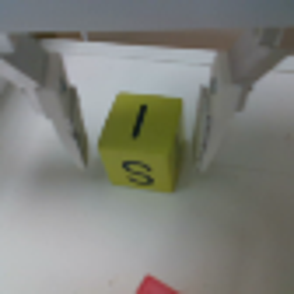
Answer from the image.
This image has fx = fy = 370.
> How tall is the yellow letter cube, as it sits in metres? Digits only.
0.036
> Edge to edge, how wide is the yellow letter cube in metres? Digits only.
0.037
